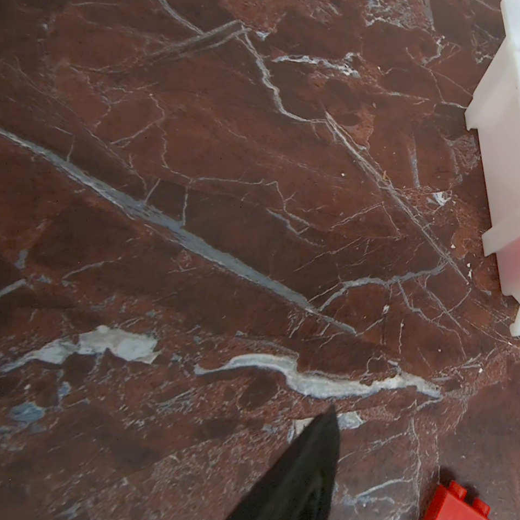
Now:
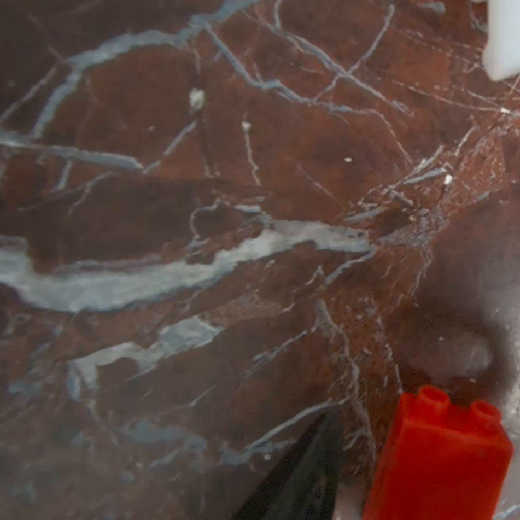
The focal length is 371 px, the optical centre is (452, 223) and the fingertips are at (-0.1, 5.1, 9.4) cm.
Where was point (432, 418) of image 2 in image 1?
[458, 497]
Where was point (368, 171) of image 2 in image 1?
[447, 358]
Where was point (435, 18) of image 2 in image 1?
[486, 297]
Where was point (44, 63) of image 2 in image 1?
[334, 281]
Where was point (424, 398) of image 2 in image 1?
[453, 486]
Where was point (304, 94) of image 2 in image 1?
[428, 316]
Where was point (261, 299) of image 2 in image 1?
[385, 410]
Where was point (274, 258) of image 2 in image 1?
[397, 390]
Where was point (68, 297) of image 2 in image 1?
[305, 386]
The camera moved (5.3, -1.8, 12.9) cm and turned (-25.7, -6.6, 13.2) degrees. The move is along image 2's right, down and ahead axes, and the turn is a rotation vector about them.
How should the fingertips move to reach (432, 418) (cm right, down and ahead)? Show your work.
Same point in image 1: (458, 497)
Lens distortion: small, but non-square pixels can throw off triangulation
Depth ≈ 9.9 cm
Right of the camera ≈ -0.5 cm
Down from the camera ≈ 4.9 cm
Offset = (right, down, depth) - fingertips = (-0.5, 4.9, 9.9) - (-0.1, 5.1, 9.4) = (-0.4, -0.2, 0.5) cm
Between the fingers? maybe
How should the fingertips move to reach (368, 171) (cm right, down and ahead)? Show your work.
Same point in image 1: (447, 358)
Lens distortion: small
Without the rotation = (447, 358) rotated by (25.7, 6.6, -13.2) degrees = (500, 180)
Shift in x = 500 - 368 = 132 px
Pixels from centre = 500 - 452 = 48 px
Depth = (focal length * move right - pixels from centre * move ahead) / shift = (371 * 5.3 - 48 * 12.9) / 132 = (1966.3 - 619.2) / 132 = 1347.1 / 132 = 10.2 cm
Right of the camera = (x - centre x) * depth / focal length = (368 - 452) * 10.2 / 371 = -2.3 cm
Down from the camera = (y - centre y) * depth / focal length = (171 - 223) * 10.2 / 371 = -1.4 cm
Offset = (right, down, depth) - fingertips = (-2.3, -1.4, 10.2) - (-0.1, 5.1, 9.4) = (-2.2, -6.5, 0.8) cm
Between the fingers? no
